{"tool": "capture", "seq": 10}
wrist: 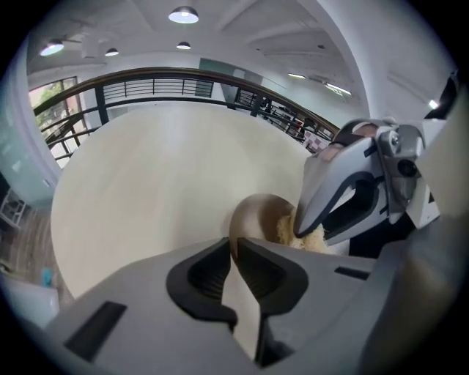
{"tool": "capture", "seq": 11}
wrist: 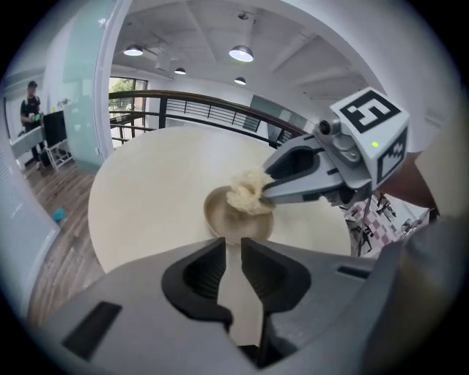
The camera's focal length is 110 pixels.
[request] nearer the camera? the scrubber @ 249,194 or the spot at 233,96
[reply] scrubber @ 249,194
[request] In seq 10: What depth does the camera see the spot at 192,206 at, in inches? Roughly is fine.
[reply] 7
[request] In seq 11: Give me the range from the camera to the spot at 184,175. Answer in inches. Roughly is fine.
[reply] 11
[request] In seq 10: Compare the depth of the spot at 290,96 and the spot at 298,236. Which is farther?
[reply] spot at 290,96
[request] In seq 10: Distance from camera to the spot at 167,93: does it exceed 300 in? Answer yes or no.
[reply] No.
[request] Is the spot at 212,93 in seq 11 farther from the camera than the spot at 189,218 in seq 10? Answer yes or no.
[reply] Yes.
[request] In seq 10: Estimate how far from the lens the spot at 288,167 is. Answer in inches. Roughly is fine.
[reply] 13
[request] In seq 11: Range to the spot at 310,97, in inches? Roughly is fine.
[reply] 172
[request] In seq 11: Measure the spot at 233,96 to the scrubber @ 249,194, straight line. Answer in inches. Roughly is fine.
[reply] 273
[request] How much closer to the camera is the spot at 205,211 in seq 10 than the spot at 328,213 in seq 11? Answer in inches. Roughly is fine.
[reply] 6
